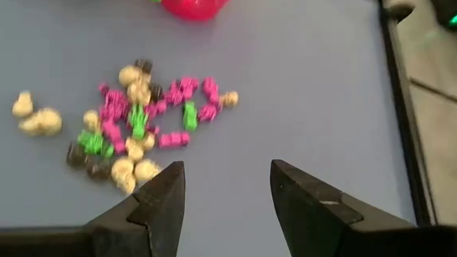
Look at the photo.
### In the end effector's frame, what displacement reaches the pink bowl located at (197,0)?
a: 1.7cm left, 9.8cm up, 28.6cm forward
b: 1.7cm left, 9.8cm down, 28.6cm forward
a: 1.7cm left, 9.8cm up, 28.6cm forward

